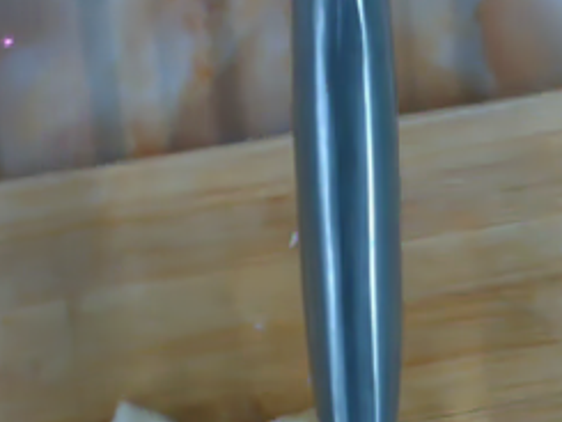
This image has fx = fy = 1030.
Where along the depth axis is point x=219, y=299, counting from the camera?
33.1cm
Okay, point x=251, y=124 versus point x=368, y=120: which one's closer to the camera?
point x=368, y=120
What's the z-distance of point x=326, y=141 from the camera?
15.5cm
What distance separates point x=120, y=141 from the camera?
34.8cm
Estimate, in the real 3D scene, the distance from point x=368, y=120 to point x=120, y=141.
20.5cm
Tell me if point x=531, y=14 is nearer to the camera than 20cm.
nope
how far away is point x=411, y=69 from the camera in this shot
34.2cm
